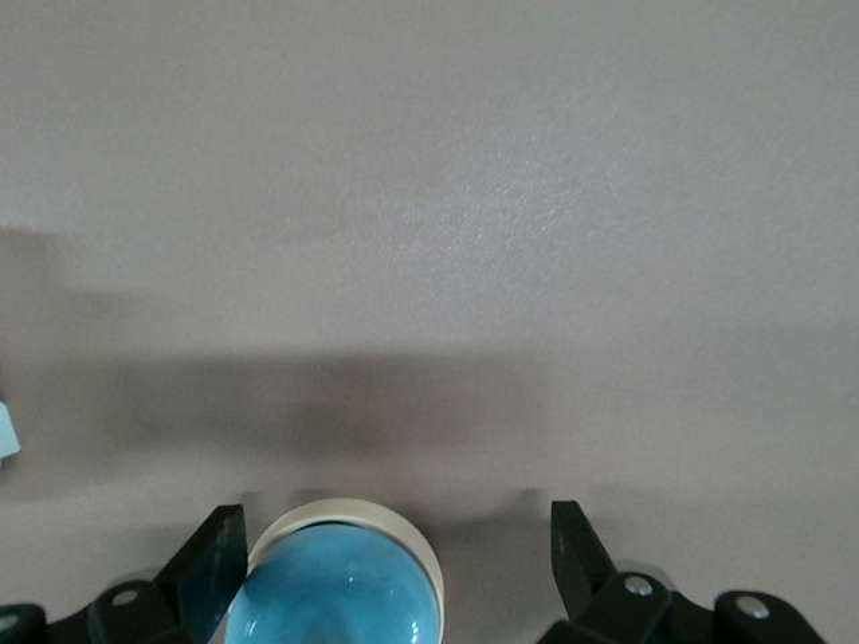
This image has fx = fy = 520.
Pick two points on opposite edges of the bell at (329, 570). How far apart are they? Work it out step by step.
Actual size ≈ 5.7 cm
Edges: (247, 570), (440, 570)
Size in pixels = 440 − 247 = 193 px
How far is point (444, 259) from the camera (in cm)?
15.7
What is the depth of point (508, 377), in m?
0.160
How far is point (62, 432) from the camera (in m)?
0.158
